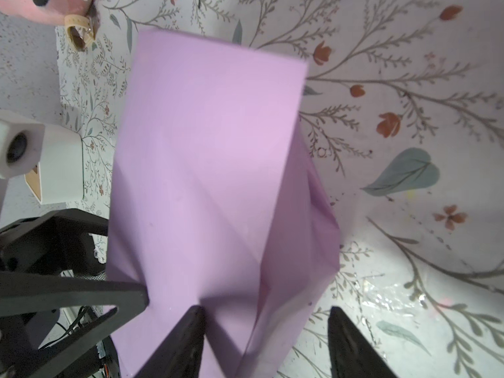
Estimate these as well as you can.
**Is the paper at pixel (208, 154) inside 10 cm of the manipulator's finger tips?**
Yep.

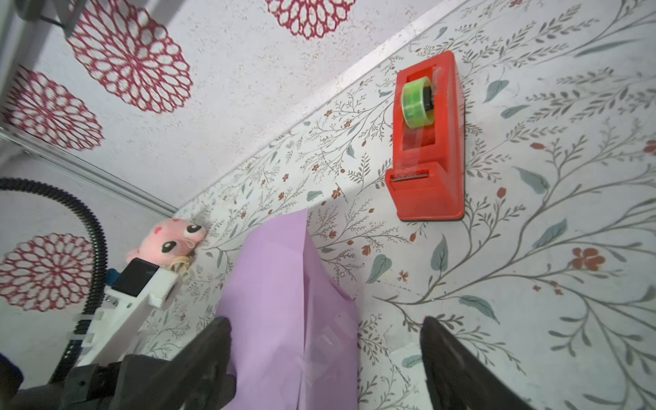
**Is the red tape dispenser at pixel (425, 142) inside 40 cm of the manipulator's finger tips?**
Yep.

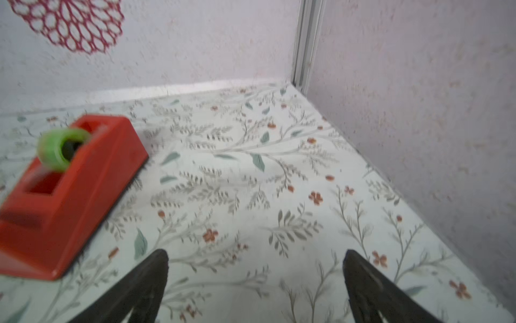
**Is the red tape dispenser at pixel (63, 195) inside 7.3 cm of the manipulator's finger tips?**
Nope.

